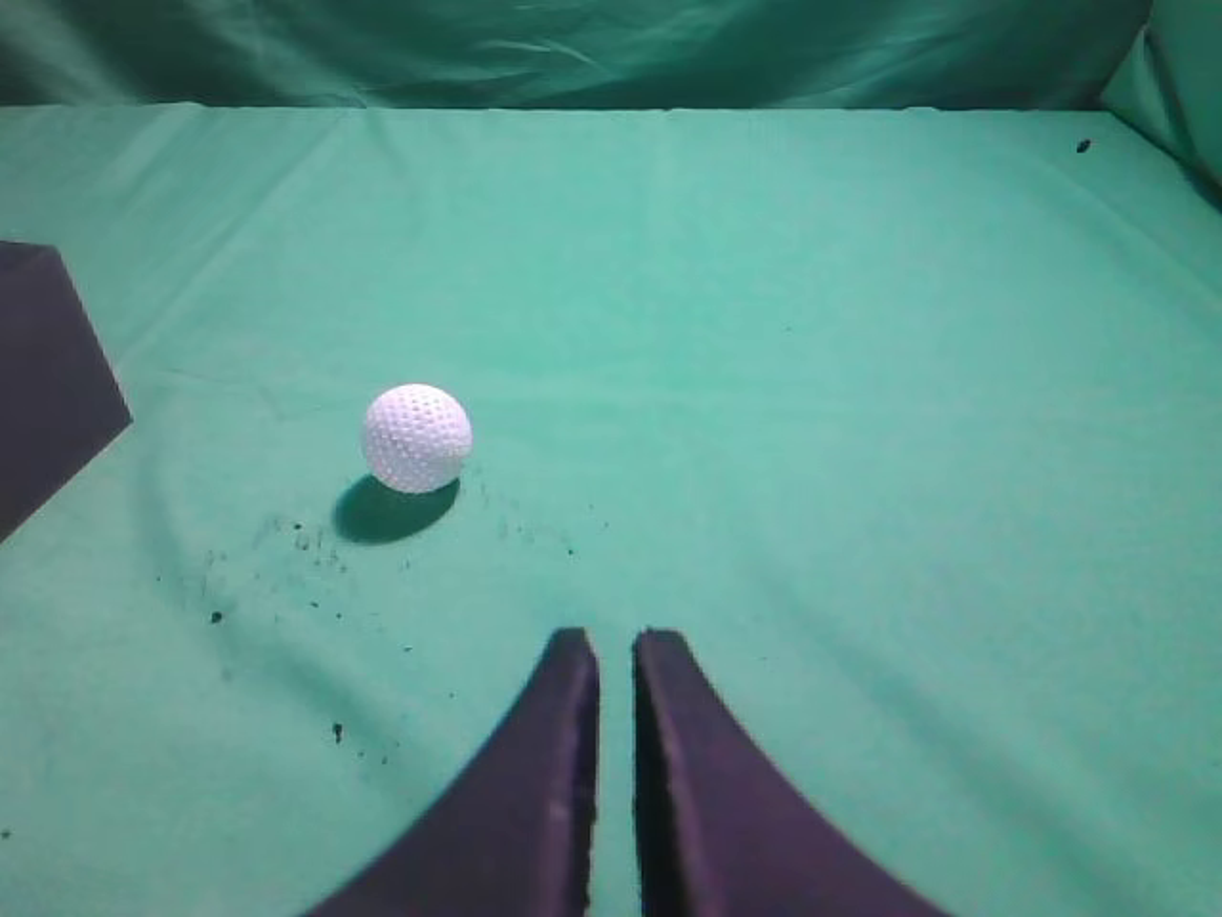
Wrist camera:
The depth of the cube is 14 inches.
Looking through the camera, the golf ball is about 13 inches away.
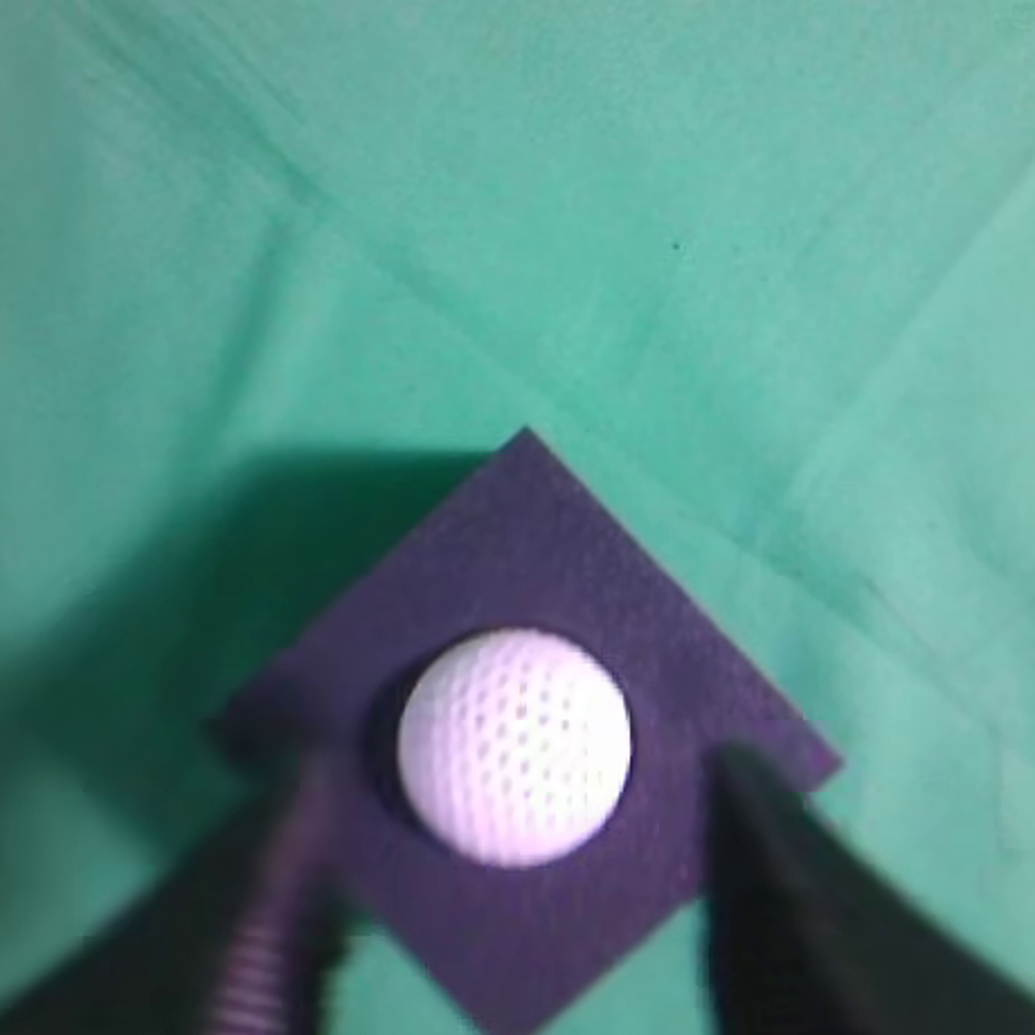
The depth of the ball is 7 inches.
